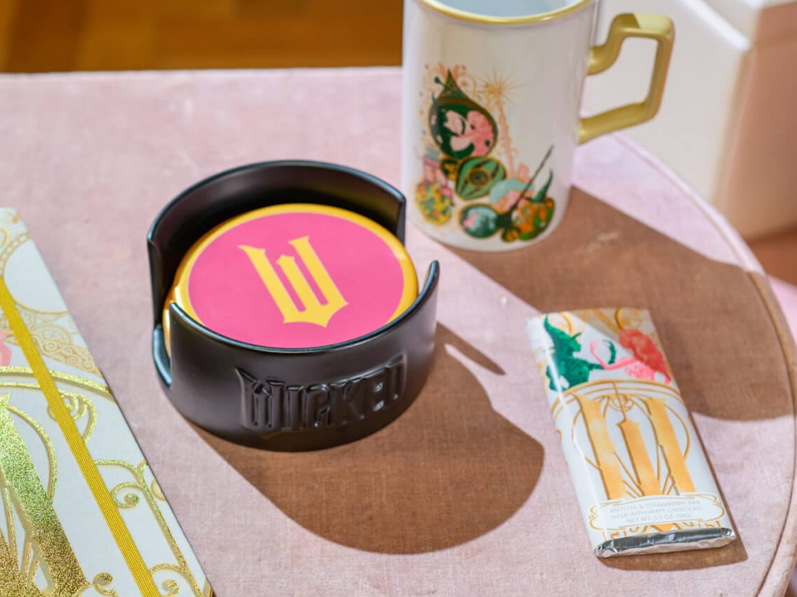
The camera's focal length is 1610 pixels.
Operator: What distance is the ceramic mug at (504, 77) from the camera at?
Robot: ~64.4 cm
